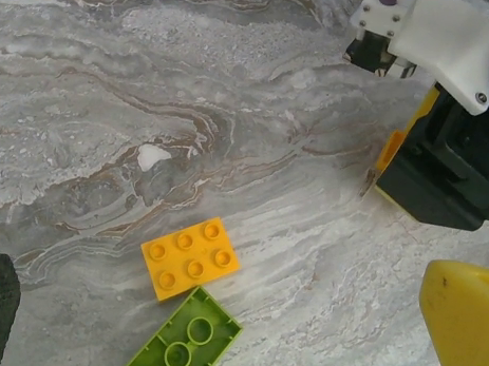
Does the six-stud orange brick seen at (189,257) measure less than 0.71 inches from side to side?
Nope
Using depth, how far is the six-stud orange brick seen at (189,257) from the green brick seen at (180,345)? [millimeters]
43 millimeters
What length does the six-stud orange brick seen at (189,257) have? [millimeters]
48 millimeters
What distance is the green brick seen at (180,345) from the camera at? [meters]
0.207 meters
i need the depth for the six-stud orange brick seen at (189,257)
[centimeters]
22.8 centimeters
